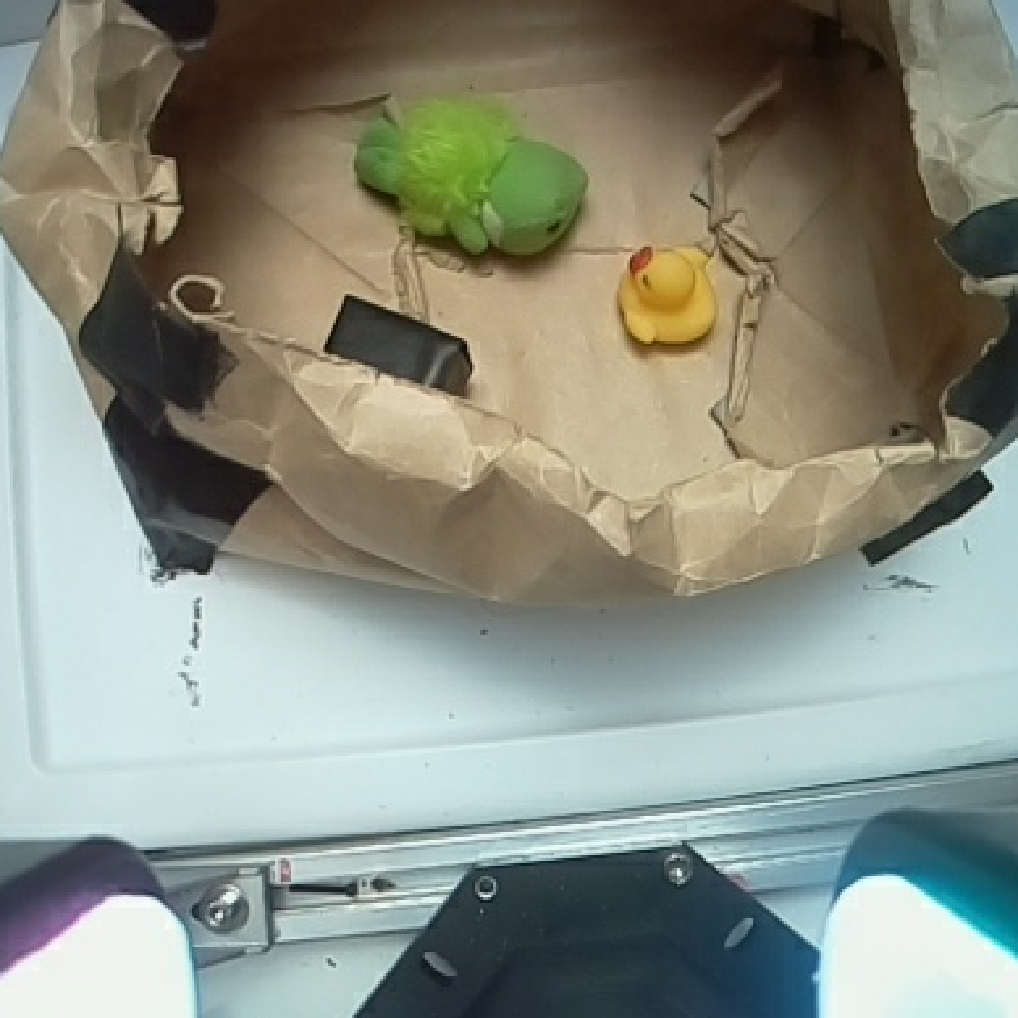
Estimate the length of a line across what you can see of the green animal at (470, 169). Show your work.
Physical size ≈ 4.6 cm
Edges: (439, 233), (500, 111)
Size in the image = sqrt((500 - 439)^2 + (233 - 111)^2) = 136 px
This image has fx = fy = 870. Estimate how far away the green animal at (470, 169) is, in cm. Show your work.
Distance = focal length * physical size / size in the image = 870 * 4.6 / 136 = 29.4 cm
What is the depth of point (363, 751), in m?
0.312
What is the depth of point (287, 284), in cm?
31.5
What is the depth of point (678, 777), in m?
0.311
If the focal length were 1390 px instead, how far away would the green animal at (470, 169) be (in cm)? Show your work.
Distance = focal length * physical size / size in the image = 1390 * 4.6 / 136 = 47.0 cm
